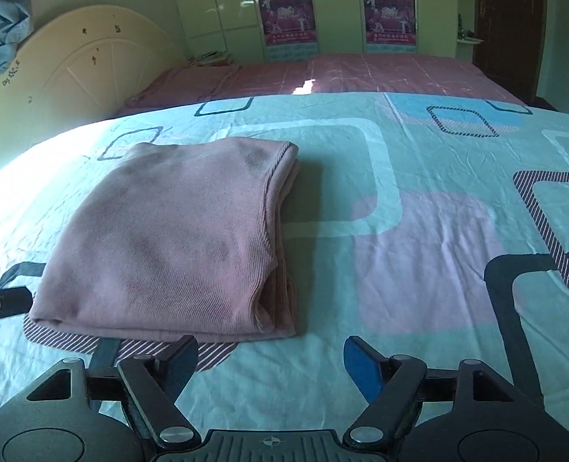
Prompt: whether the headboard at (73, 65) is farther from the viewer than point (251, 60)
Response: No.

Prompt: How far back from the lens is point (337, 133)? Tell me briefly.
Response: Estimated at 45.2 cm.

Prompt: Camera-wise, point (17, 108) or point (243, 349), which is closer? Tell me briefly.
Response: Point (243, 349) is in front.

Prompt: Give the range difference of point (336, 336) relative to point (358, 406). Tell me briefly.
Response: Something like 4.1 cm.

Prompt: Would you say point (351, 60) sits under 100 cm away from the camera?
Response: No.

